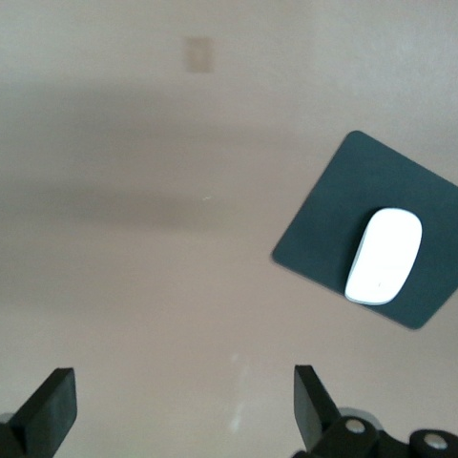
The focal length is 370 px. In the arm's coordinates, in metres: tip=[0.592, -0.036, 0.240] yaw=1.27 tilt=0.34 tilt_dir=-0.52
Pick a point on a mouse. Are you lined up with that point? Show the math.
Mouse: at (388, 248)
Spot straight below the gripper: (217, 196)
Offset right in the picture ≈ 0.176 m
Offset up in the picture ≈ -0.048 m
Picture right, in the arm's axes = (cos(yaw), sin(yaw)) = (cos(1.27), sin(1.27)) = (0.296, 0.955)
Picture up, in the arm's axes = (-sin(yaw), cos(yaw)) = (-0.955, 0.296)
Move = offset right · picture right + offset up · picture up = 0.176 · (0.296, 0.955) + (-0.048) · (-0.955, 0.296) = (0.098, 0.154) m
Goal = tip + move = (0.592, -0.036) + (0.098, 0.154) = (0.690, 0.118) m
Distance to move = √(0.098² + 0.154²) = 0.183 m
Lined up (within 0.02 m)? 0.183 ≥ 0.02, so no
